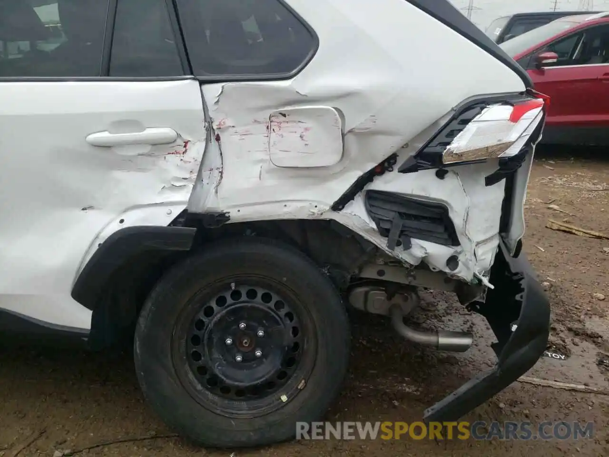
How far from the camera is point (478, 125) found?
193 centimetres

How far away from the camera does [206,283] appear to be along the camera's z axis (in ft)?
7.05

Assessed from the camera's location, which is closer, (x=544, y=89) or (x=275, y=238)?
(x=275, y=238)

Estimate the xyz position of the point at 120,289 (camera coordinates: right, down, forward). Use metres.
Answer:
(-0.75, 0.25, 2.22)

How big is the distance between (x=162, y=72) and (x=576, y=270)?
3.40m

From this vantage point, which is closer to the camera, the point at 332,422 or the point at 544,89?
the point at 332,422

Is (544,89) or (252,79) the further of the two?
(544,89)

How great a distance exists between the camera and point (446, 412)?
209 centimetres

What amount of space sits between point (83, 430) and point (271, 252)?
117 cm

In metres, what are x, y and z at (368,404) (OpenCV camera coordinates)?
(0.30, 0.83, 2.57)

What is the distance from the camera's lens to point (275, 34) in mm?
2035

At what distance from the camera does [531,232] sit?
480 cm

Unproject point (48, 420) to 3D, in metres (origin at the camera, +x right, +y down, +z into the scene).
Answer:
(-1.14, 0.86, 2.43)

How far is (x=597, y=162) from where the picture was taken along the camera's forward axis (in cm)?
737

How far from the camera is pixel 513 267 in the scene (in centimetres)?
229

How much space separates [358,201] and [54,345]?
1.36 metres

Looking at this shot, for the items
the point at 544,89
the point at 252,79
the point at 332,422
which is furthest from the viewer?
the point at 544,89

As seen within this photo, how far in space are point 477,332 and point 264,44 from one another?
2142 millimetres

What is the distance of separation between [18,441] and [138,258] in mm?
995

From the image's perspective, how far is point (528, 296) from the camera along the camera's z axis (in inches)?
82.6

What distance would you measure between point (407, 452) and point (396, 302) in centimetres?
63

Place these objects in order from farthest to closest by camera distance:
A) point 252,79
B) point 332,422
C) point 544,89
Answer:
1. point 544,89
2. point 332,422
3. point 252,79

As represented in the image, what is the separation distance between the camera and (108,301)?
86.6 inches
